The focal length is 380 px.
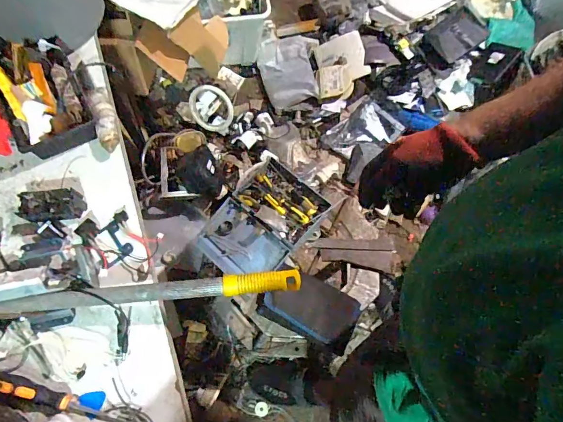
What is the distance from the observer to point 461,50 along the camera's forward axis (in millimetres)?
1406

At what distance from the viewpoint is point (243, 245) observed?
3.048ft

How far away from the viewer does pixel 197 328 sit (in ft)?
3.865

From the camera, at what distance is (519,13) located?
150.0 cm

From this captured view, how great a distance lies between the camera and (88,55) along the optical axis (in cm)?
72.3

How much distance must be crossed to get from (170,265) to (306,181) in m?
0.560

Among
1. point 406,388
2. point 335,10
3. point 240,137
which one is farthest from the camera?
point 335,10

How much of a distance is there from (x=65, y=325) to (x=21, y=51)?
17.32 inches

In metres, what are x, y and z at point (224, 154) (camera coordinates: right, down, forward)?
(-0.202, -0.197, 1.337)

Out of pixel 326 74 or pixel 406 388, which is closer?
pixel 406 388

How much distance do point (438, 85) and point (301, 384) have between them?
3.724 feet

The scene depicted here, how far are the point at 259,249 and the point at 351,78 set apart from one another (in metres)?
0.845

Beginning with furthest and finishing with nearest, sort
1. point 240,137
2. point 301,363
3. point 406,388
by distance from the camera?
point 240,137 > point 301,363 > point 406,388

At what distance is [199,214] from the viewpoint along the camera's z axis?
1.342 metres

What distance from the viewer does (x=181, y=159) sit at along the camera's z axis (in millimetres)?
1272

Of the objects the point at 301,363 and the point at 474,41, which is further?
the point at 474,41

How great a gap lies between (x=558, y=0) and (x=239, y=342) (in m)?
1.640

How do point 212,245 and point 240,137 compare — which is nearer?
point 212,245

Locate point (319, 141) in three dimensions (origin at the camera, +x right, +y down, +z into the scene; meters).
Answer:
(0.139, -0.258, 1.441)

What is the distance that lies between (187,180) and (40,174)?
26.39 inches

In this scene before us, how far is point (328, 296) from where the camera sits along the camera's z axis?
889mm

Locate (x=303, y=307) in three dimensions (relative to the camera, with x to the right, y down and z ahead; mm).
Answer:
(48, 220, 857)

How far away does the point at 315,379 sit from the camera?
1.159 metres
